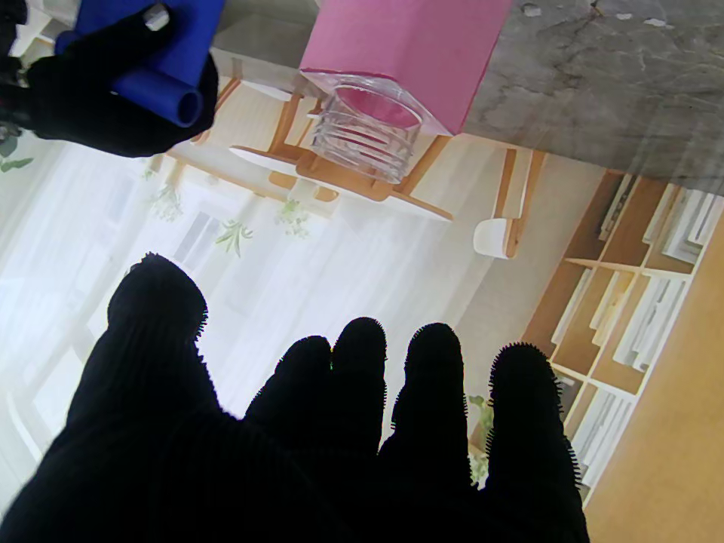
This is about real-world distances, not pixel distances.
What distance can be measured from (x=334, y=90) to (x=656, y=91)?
24.6cm

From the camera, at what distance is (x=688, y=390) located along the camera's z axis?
387 millimetres

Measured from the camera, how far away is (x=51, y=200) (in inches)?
32.50

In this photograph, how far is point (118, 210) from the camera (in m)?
0.761

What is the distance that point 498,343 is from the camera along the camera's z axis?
452 mm

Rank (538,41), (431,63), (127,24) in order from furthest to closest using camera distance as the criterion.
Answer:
(538,41)
(127,24)
(431,63)

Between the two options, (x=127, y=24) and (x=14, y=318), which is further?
(x=14, y=318)

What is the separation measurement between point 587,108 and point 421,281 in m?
0.238

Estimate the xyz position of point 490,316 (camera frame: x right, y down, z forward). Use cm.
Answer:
(14.0, 4.9, 46.4)

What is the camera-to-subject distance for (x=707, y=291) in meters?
0.408

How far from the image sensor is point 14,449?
0.684 meters

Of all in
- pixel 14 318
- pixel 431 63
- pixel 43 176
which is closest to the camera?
pixel 431 63

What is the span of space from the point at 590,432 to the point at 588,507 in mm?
66

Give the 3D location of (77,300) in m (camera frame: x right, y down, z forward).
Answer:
(-0.534, 0.054, 0.730)

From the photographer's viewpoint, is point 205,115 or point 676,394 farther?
point 676,394

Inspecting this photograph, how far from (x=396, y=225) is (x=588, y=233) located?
0.214 meters

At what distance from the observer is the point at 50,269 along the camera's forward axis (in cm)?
77.8

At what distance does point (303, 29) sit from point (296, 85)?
254mm

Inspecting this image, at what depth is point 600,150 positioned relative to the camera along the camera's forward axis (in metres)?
0.433

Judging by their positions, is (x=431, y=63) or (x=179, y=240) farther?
(x=179, y=240)

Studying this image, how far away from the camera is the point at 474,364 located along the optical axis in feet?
1.485

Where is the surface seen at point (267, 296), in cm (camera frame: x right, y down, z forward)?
(-13.5, 3.5, 57.8)

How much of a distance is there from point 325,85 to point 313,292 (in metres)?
0.388
